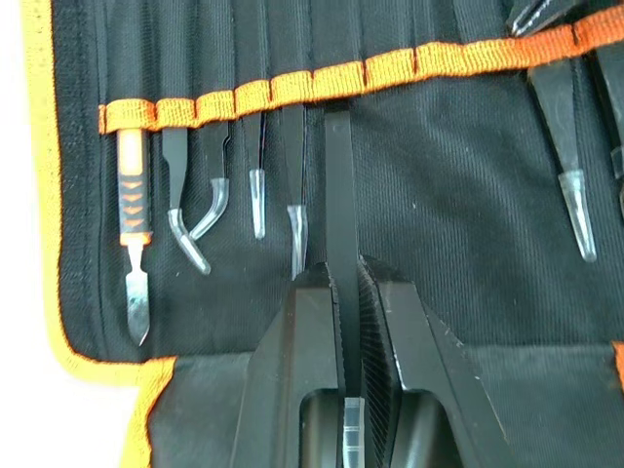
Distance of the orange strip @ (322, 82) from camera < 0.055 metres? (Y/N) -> N
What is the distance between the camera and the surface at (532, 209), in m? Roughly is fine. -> Depth: 0.11 metres.
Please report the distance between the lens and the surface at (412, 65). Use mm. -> 122 millimetres or so.
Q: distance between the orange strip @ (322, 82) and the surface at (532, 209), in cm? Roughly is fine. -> Roughly 8 centimetres.
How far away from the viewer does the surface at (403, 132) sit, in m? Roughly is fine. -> Roughly 0.12 metres from the viewpoint.
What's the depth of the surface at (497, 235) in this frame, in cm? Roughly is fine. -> About 12 centimetres from the camera.
